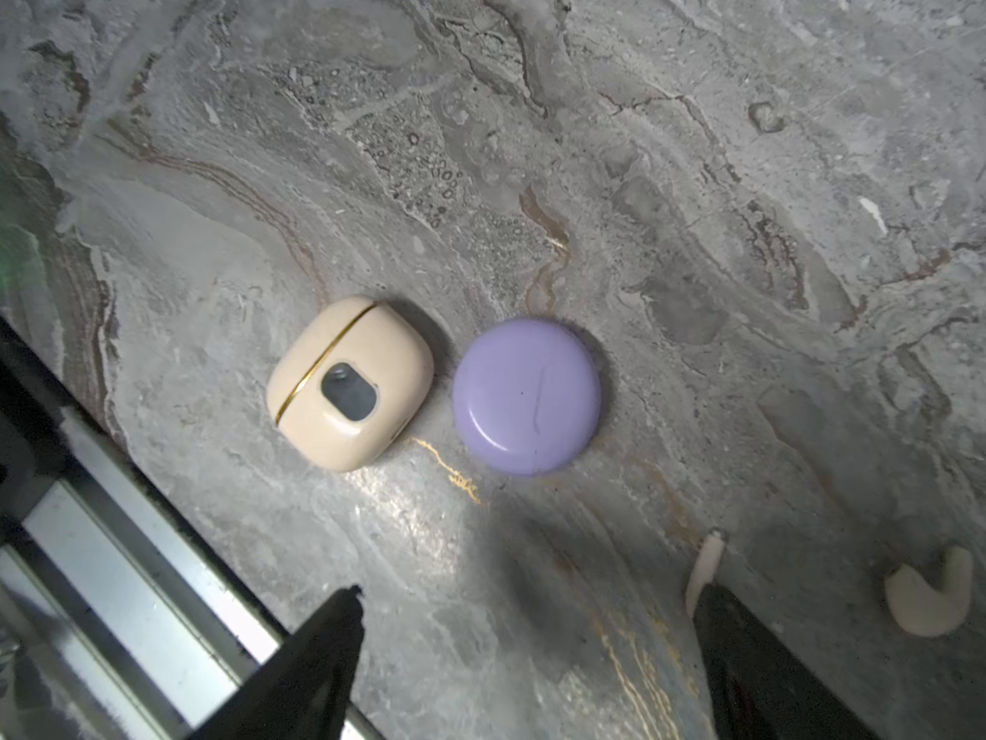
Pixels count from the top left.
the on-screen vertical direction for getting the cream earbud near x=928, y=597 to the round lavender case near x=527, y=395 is up
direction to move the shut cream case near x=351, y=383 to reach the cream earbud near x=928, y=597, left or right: right
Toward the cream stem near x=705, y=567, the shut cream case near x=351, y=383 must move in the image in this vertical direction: down.
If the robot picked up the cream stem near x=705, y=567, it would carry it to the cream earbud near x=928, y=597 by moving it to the right in the frame.
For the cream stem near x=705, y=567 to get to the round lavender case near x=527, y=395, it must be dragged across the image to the left.
